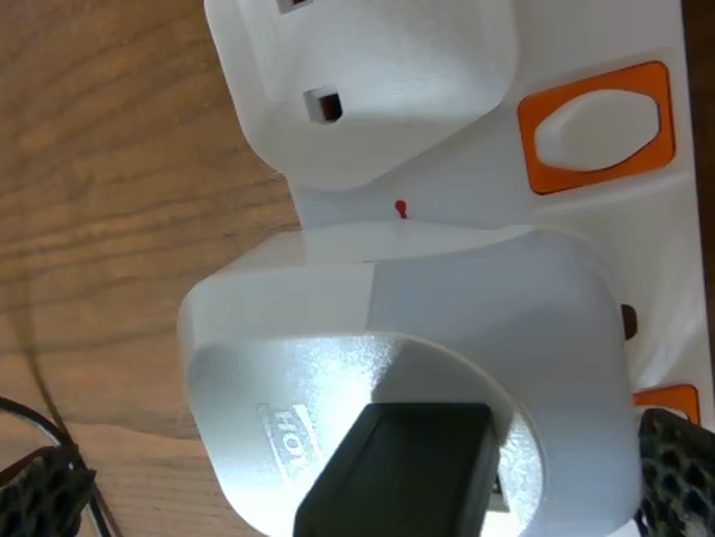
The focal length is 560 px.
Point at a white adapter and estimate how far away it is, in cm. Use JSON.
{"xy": [460, 91], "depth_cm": 8.2}
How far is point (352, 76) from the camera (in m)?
0.088
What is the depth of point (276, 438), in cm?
8.2
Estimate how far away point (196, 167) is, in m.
0.141
